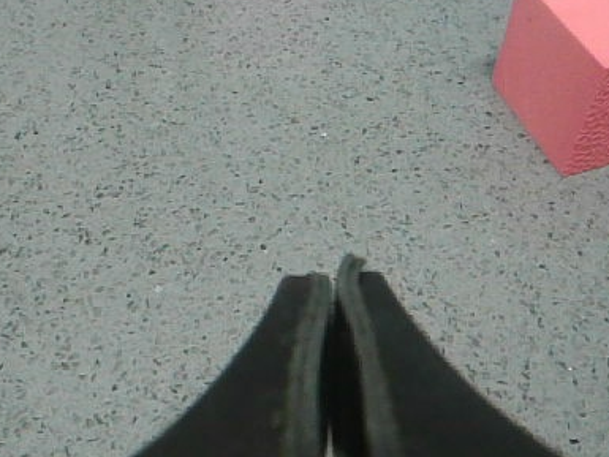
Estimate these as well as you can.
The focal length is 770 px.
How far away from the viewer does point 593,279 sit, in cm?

Roughly 28.9 cm

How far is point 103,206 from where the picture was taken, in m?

Roughly 0.305 m

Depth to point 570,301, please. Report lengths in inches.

Roughly 11.1 in

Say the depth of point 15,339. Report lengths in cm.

Roughly 27.0 cm

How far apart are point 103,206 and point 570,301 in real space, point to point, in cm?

Roughly 17.9 cm

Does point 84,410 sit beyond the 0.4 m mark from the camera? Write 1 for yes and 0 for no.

0

